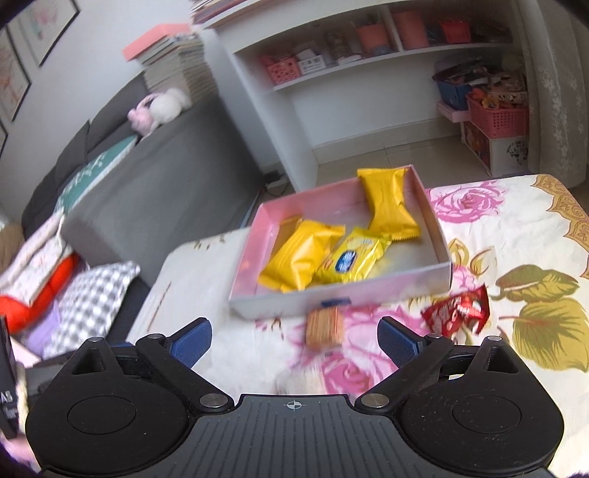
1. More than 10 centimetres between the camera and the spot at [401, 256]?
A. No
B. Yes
B
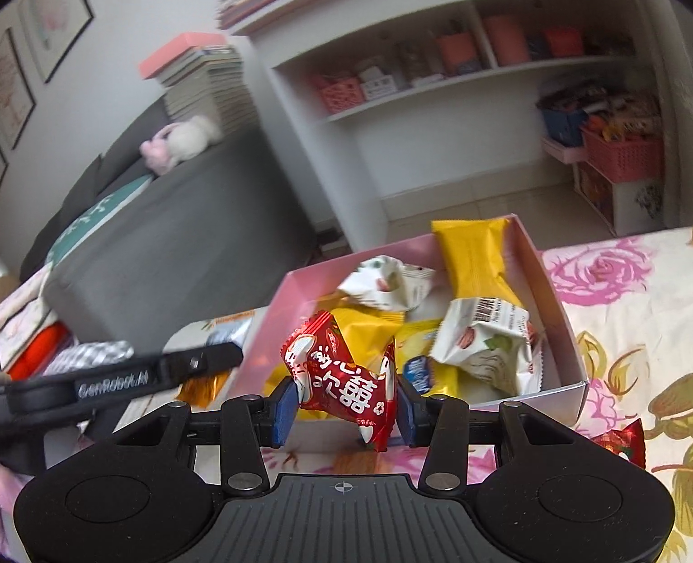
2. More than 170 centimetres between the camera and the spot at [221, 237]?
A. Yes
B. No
B
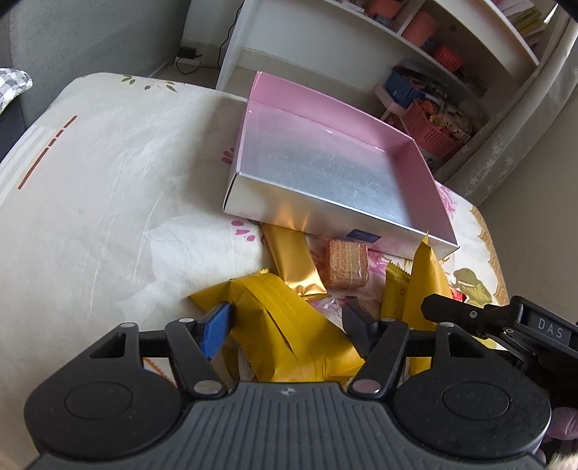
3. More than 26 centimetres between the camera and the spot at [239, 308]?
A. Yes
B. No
B
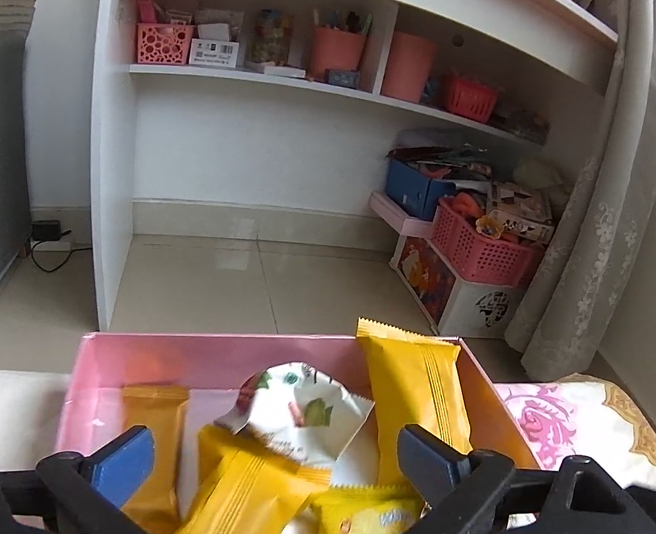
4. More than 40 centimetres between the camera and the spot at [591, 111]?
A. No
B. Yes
B
